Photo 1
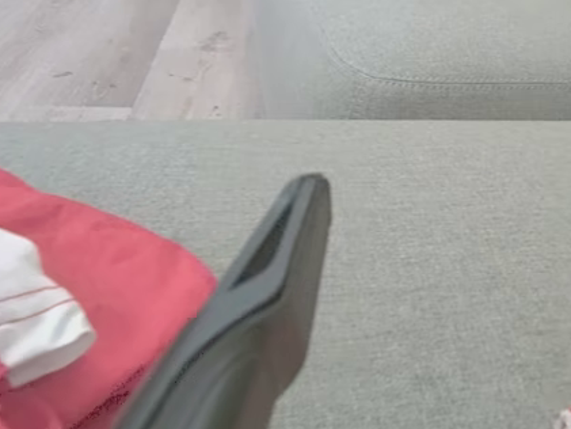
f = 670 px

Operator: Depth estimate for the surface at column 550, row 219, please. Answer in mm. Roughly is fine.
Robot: 310 mm.
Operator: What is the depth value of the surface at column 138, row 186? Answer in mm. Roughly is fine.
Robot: 352 mm.
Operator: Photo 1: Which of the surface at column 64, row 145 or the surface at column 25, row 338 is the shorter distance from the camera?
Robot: The surface at column 25, row 338.
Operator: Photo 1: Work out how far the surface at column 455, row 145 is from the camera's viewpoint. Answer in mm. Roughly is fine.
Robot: 390 mm.
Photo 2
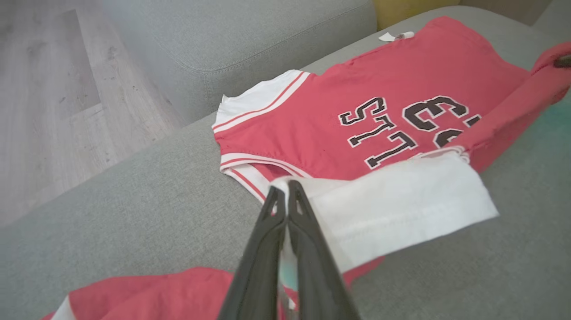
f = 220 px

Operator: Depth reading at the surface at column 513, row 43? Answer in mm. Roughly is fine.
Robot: 354 mm.
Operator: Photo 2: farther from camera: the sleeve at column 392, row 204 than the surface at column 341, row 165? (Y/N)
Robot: N.
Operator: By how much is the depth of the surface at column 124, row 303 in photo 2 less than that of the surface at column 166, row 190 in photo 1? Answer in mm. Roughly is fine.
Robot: 190 mm.
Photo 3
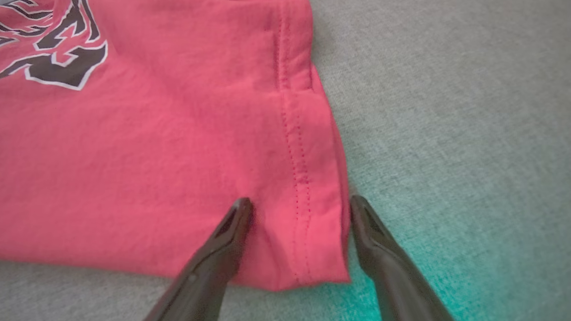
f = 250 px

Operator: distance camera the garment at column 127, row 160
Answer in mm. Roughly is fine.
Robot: 114 mm.
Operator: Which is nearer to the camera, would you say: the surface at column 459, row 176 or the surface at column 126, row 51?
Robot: The surface at column 459, row 176.
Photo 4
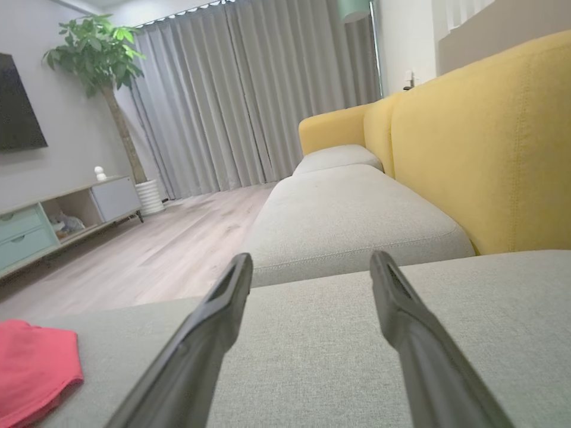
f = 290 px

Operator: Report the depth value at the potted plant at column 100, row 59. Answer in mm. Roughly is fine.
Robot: 2914 mm.
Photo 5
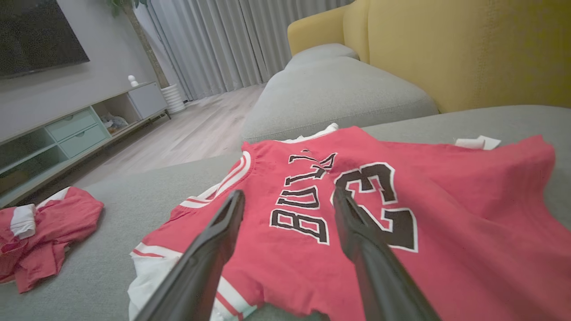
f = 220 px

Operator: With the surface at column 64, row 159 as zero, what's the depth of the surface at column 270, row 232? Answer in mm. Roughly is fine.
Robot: -1498 mm.
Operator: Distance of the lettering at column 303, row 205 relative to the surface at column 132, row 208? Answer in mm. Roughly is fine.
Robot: 282 mm.
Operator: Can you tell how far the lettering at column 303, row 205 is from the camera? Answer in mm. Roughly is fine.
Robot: 227 mm.
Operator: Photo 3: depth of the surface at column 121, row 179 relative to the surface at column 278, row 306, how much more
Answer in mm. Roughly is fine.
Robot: 23 mm.
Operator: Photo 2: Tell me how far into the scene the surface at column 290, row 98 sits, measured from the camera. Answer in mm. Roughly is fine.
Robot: 294 mm.
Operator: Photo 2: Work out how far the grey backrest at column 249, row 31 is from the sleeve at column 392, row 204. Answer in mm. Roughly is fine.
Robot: 523 mm.
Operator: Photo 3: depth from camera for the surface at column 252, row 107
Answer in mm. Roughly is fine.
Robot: 106 mm.
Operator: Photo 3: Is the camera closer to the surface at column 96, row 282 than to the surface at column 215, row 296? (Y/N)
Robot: N.
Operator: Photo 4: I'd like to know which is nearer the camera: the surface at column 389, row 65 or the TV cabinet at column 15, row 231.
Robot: The TV cabinet at column 15, row 231.
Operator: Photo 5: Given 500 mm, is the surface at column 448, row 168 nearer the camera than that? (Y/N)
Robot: Y.
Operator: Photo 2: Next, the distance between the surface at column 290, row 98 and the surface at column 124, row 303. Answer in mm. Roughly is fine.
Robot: 270 mm.
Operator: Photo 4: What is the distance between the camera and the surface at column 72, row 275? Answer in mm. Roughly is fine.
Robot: 1959 mm.
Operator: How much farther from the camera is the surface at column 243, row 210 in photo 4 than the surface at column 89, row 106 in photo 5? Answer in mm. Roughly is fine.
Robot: 735 mm.
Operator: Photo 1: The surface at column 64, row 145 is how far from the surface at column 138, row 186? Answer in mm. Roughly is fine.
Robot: 67 mm.
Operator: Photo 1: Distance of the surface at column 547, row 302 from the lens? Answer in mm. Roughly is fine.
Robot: 260 mm.
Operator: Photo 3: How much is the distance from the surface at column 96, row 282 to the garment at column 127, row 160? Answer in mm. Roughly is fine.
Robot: 53 mm.
